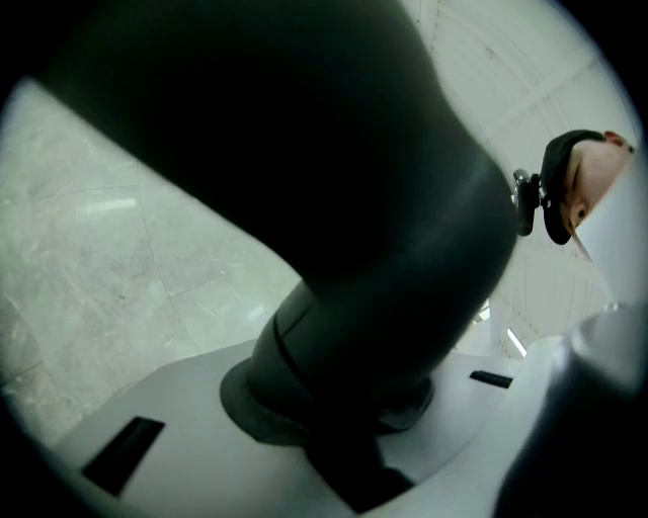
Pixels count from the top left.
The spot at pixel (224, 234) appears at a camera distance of 21 inches.
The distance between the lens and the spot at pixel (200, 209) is 19 inches.
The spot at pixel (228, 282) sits 19 inches from the camera.
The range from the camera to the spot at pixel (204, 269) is 17 inches.
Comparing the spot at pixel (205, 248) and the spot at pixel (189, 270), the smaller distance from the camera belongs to the spot at pixel (189, 270).
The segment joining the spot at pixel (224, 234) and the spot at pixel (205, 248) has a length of 4 inches.
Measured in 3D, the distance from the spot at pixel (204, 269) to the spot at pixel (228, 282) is 4 inches.
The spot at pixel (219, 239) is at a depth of 20 inches.
